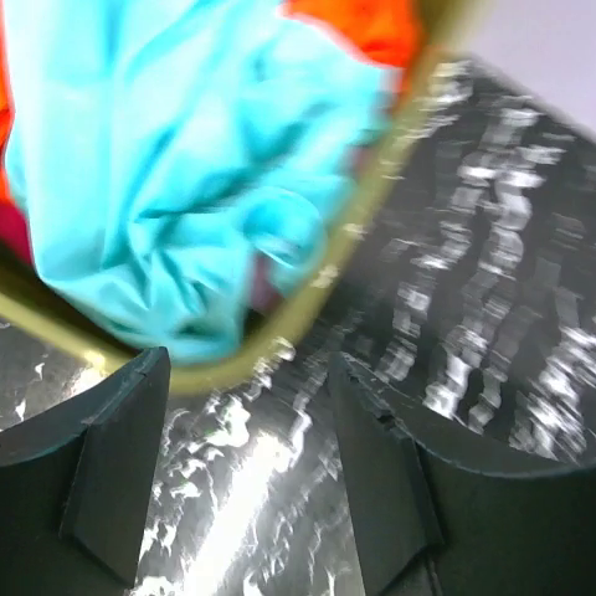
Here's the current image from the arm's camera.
Sideways move to line up with the teal cloth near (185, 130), please. (Unit: millimeters)
38 to the left
How far does the hand have to reach forward to get level with the teal cloth? (Unit: millimeters) Leave out the unit.
163
